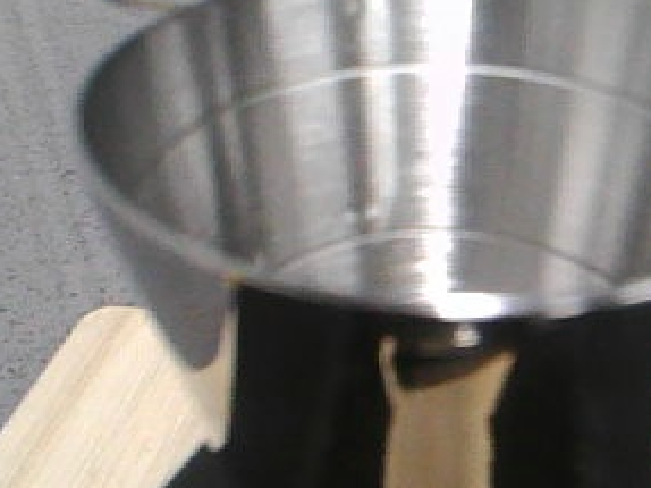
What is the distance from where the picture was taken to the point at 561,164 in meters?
0.12

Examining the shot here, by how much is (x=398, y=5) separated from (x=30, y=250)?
0.37 metres

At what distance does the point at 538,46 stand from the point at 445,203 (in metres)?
0.02

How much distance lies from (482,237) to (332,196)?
0.02m

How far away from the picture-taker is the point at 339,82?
113 millimetres

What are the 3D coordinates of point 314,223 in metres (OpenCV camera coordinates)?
(-0.001, -0.002, 0.122)

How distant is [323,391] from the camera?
6.8 centimetres

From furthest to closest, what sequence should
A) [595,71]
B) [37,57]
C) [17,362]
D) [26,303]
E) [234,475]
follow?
[37,57] → [26,303] → [17,362] → [595,71] → [234,475]

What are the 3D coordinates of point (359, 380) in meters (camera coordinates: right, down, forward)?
(0.002, 0.008, 0.066)

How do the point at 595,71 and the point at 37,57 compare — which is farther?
the point at 37,57

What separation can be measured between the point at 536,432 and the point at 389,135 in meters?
0.06

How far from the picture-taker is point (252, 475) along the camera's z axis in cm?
7.9

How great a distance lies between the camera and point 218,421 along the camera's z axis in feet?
0.26

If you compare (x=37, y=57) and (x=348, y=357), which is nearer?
(x=348, y=357)

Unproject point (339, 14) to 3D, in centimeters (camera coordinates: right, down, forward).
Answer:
(0.1, -2.2, 10.8)

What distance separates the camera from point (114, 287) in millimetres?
429

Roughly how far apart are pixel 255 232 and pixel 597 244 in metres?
0.04

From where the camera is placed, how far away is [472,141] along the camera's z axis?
121 millimetres

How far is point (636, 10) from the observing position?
0.342 feet

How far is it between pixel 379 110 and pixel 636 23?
0.03 metres

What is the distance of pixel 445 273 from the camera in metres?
0.13

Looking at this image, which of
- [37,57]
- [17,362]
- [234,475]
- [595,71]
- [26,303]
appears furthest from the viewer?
[37,57]
